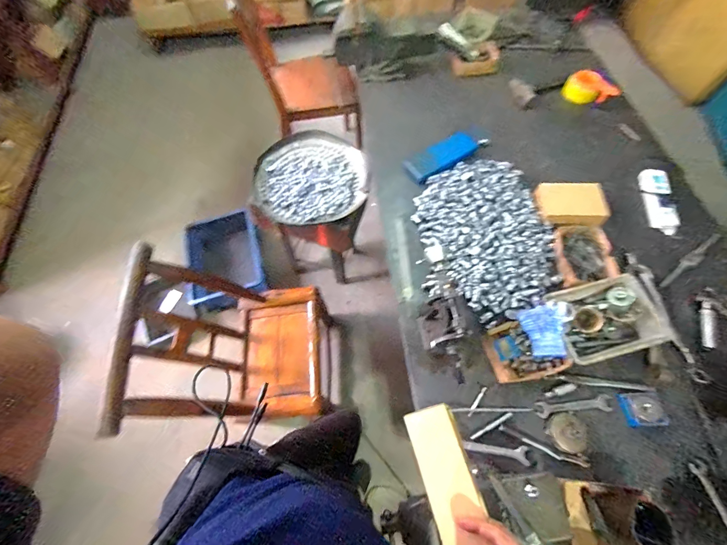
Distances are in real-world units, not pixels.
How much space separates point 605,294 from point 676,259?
0.261m

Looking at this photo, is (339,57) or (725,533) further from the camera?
(339,57)

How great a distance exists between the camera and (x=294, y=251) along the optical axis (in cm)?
147.1

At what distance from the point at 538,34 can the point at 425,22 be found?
1.816 feet

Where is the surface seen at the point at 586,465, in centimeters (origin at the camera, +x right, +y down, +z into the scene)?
(45.9, 39.7, 66.7)

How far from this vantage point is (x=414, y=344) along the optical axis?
814 mm

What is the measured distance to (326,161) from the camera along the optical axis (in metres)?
1.124

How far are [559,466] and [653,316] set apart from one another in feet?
1.378

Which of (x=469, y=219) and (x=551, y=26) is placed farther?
(x=551, y=26)

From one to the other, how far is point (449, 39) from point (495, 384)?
1209mm

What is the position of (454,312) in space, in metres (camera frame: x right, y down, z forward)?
(0.189, 0.083, 0.672)

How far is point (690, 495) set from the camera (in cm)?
66.5

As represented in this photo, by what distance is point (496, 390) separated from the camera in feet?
2.460

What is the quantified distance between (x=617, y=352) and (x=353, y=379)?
0.926 m

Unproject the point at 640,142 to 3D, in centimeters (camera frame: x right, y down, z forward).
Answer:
(90.6, -42.5, 106.0)

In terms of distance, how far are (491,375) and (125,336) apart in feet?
2.699

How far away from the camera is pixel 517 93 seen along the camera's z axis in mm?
1182

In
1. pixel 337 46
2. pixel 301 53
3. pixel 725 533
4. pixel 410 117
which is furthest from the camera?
pixel 301 53

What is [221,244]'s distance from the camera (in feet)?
4.869

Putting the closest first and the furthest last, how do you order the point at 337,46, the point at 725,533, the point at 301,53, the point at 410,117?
the point at 725,533
the point at 337,46
the point at 410,117
the point at 301,53

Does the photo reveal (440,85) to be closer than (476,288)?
No

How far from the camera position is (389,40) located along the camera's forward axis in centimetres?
118.3

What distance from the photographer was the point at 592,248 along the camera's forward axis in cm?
88.0
